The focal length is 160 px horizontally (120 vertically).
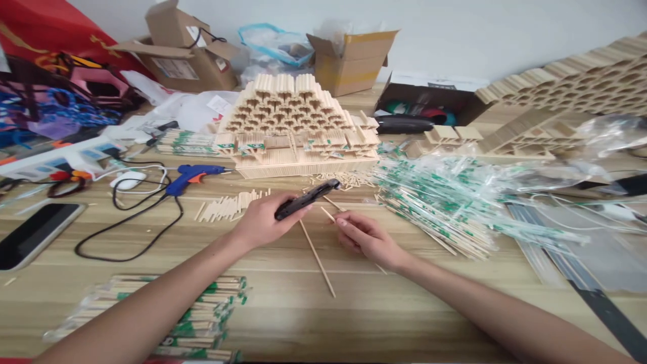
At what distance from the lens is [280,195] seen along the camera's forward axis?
0.28 metres

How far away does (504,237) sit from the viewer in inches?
14.04

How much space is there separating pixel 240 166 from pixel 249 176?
0.05 metres

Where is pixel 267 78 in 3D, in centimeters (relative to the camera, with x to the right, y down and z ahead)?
(-6.6, -18.5, 21.8)

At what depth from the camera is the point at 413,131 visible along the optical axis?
64.8 cm

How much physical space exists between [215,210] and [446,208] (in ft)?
1.75

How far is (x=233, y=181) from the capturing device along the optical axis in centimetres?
43.9

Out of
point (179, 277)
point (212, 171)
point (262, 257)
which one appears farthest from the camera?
point (212, 171)

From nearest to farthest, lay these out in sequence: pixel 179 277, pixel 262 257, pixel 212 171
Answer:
1. pixel 179 277
2. pixel 262 257
3. pixel 212 171

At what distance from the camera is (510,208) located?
1.431ft

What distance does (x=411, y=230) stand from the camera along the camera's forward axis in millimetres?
355

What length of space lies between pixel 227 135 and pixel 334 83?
72.0cm

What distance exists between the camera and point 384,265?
237mm

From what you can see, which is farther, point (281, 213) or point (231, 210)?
point (231, 210)

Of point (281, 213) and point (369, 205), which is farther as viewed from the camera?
point (369, 205)

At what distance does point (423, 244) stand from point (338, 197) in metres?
0.22

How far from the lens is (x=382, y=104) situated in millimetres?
738

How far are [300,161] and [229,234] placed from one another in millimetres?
244

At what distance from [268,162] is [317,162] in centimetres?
11.9

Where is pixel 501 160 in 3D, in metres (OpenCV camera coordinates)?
(0.561, -0.081, 0.487)

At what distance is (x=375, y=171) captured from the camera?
1.502 feet

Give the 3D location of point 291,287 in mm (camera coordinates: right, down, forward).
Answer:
(-42, 243, 275)

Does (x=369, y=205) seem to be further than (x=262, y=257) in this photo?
Yes
